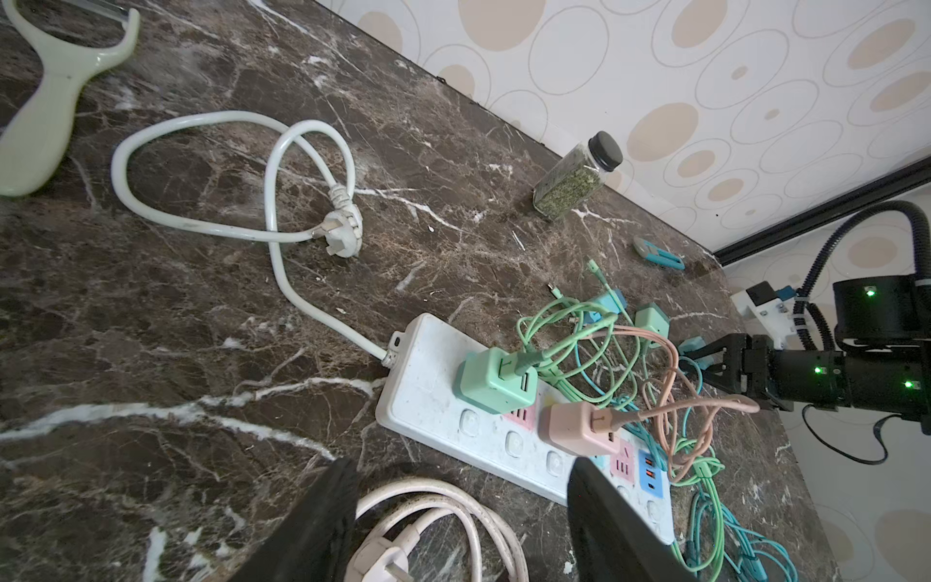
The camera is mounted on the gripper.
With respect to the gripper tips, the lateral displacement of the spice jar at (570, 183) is 14 cm to the right.
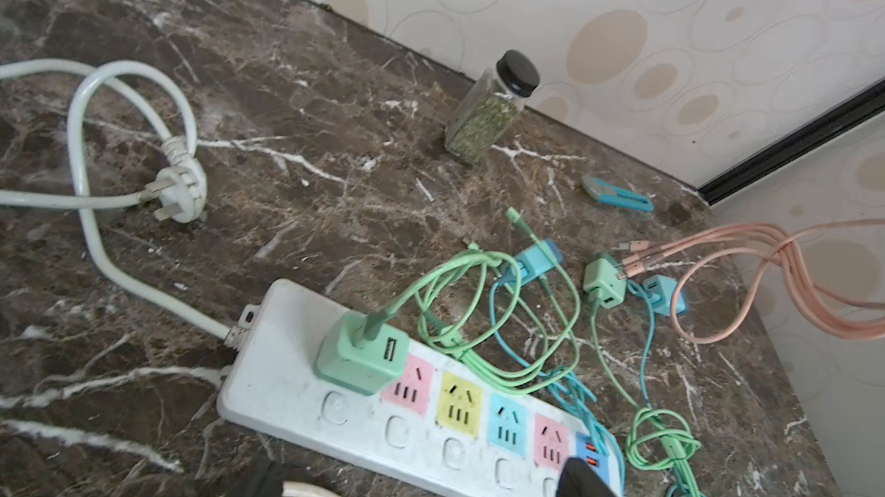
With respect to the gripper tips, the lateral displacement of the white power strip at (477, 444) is 4 cm to the right.
